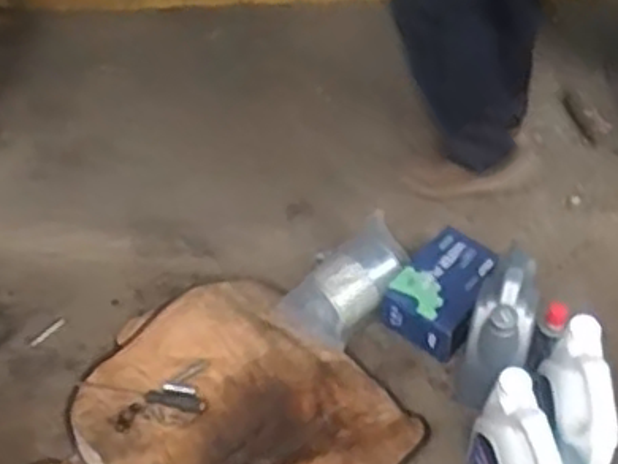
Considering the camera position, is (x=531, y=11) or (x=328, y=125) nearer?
(x=531, y=11)

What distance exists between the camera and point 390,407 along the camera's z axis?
5.269 ft

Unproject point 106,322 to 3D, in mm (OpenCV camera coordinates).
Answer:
(-408, 183, 1789)

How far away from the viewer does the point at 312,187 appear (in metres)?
1.83

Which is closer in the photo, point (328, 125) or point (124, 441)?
point (124, 441)

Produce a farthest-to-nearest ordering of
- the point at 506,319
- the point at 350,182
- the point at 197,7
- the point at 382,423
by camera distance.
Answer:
the point at 197,7, the point at 350,182, the point at 382,423, the point at 506,319

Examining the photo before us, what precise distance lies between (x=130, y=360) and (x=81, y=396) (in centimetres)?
11.5

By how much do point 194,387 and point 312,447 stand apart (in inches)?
10.28

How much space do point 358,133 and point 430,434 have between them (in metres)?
0.63

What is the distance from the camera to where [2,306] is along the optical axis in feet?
5.98

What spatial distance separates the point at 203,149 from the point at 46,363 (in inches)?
22.01

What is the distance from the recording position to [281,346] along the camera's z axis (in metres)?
1.71

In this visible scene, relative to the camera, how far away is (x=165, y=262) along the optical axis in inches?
72.36

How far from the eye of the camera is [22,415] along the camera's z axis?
1.73 metres

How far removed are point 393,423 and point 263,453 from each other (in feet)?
0.79

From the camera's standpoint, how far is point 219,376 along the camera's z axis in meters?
1.69

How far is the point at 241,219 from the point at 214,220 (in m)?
0.06

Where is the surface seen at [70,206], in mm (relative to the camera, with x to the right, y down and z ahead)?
(-511, -54, 1902)

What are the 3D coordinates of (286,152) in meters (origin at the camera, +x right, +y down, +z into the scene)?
(-0.049, -0.168, 1.888)

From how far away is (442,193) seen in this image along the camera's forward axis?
181.2cm

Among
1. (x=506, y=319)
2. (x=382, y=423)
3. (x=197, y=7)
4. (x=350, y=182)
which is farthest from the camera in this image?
(x=197, y=7)

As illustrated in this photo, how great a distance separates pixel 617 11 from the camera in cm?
219.6

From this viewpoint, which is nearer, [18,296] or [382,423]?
[382,423]
